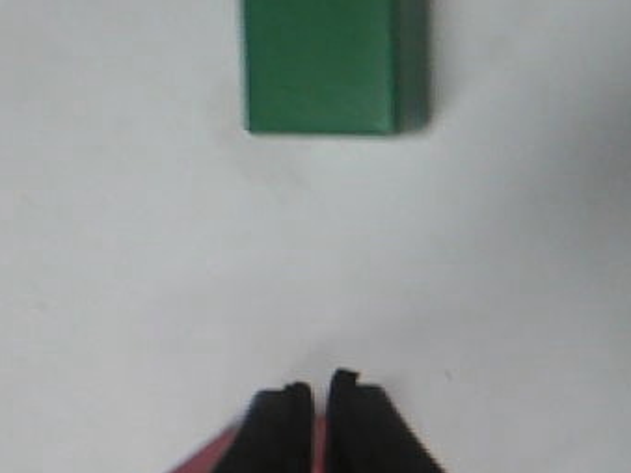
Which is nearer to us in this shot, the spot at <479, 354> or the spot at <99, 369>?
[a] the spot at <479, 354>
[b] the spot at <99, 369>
[a] the spot at <479, 354>
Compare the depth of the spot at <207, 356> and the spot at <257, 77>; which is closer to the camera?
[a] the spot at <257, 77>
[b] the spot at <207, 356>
[a] the spot at <257, 77>
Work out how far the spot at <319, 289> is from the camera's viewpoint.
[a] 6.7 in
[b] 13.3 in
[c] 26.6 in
[b] 13.3 in
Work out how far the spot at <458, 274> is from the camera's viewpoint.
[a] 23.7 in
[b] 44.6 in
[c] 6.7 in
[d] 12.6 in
[d] 12.6 in
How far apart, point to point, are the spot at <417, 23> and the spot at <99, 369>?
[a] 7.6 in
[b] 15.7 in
[a] 7.6 in
